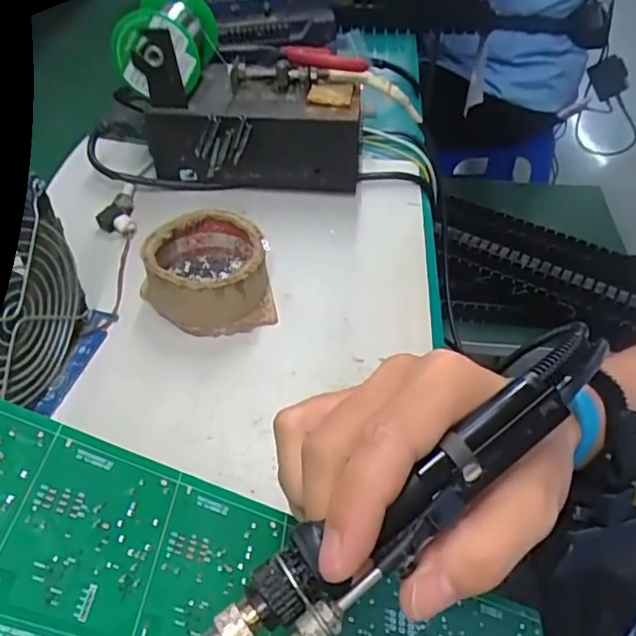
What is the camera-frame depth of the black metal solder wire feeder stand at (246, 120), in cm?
50.4
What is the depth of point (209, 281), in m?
0.40
